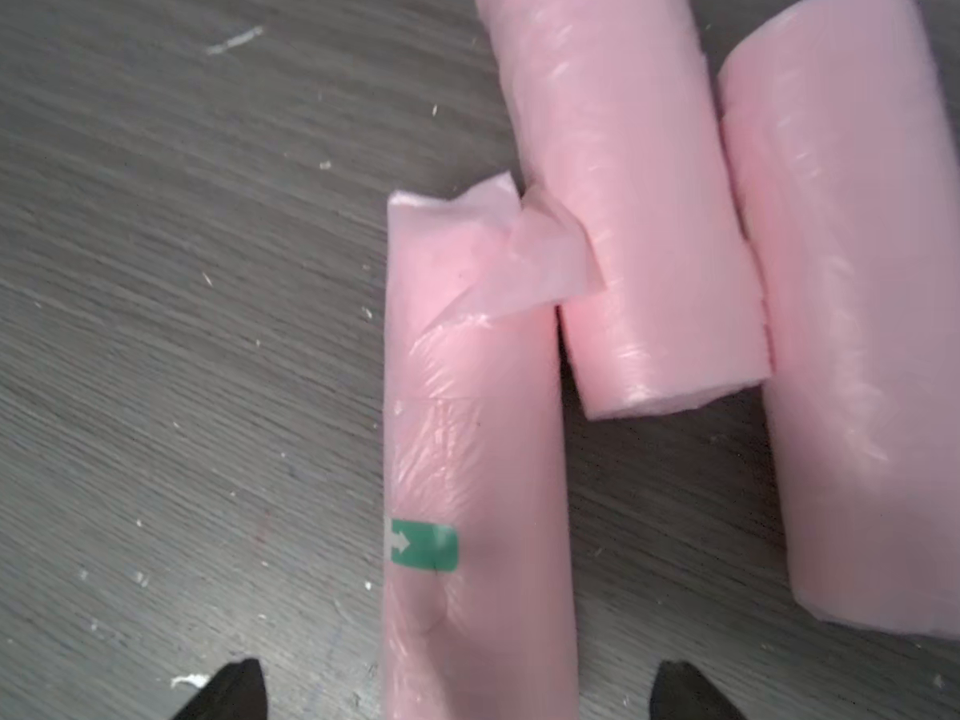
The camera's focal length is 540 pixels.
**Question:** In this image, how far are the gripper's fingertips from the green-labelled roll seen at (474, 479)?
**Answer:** 41 millimetres

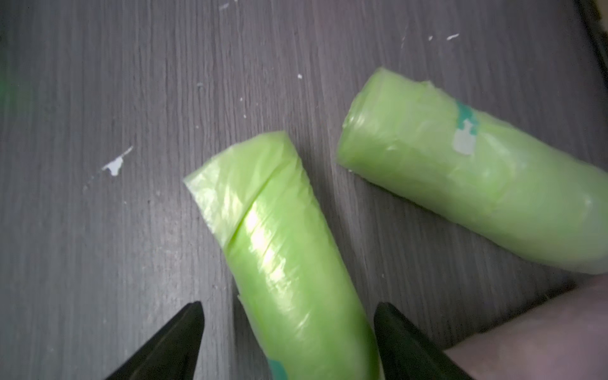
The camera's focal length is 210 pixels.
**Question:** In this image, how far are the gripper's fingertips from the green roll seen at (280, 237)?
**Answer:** 36 millimetres

